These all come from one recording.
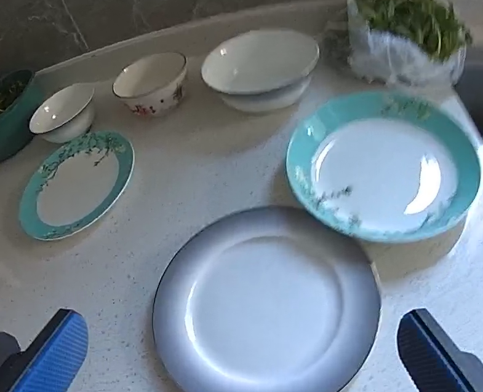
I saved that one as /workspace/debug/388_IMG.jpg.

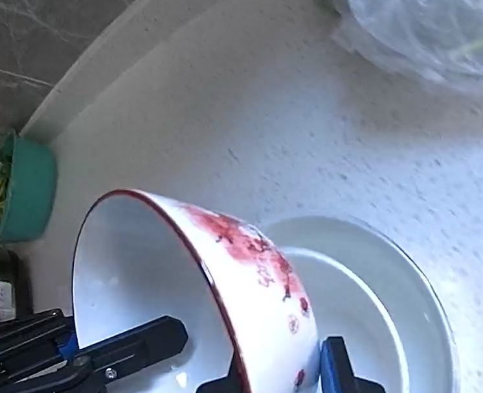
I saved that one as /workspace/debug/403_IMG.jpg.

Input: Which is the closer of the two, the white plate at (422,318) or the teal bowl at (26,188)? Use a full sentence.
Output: Comparing how far the white plate at (422,318) and the teal bowl at (26,188) are from the camera, the nearer is the white plate.
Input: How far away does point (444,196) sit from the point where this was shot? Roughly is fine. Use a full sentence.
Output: From the lens, point (444,196) is about 8 inches away.
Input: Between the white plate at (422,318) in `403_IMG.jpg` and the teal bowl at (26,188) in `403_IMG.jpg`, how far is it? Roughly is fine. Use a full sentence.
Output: From the teal bowl at (26,188) in `403_IMG.jpg` to the white plate at (422,318) in `403_IMG.jpg` it is 23 inches.
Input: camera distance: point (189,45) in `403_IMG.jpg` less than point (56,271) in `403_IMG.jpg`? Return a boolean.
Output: true
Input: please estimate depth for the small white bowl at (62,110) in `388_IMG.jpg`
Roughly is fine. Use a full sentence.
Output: The small white bowl at (62,110) in `388_IMG.jpg` appears at a camera distance of 24 inches.
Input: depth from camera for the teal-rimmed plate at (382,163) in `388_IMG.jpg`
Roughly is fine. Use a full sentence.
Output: By my estimate, the teal-rimmed plate at (382,163) in `388_IMG.jpg` is 16 inches from the camera.
